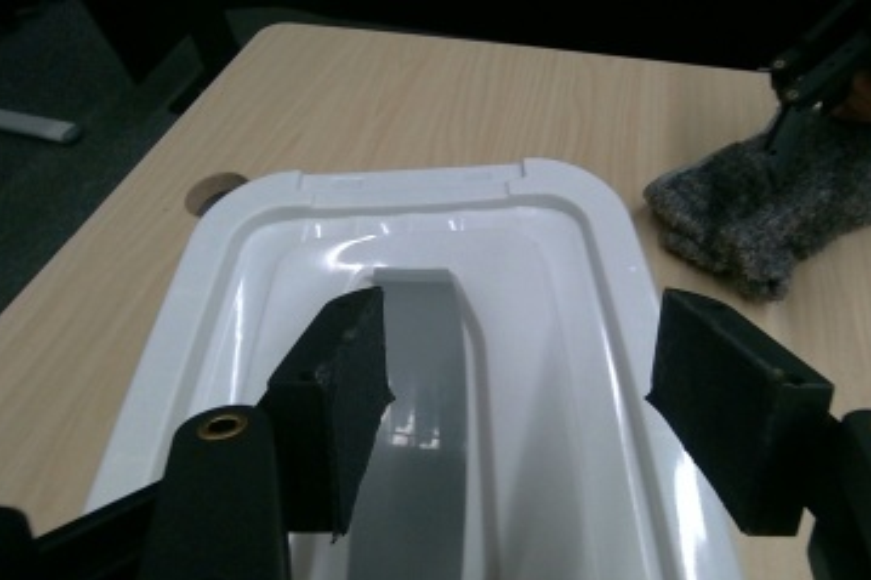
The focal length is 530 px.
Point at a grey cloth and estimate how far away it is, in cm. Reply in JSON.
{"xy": [746, 224], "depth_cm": 30.7}
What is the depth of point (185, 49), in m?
1.788
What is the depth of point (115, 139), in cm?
151.6
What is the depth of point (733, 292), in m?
0.336
